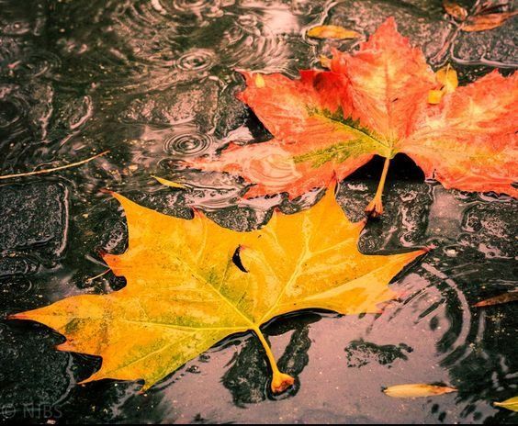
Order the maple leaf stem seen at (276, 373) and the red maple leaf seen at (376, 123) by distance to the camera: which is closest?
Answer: maple leaf stem
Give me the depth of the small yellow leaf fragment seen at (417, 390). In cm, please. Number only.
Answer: 38.3
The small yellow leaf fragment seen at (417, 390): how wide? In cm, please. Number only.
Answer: 0.6
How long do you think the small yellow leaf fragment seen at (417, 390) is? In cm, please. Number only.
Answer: 3.4
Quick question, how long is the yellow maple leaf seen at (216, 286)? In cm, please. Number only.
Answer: 20.2
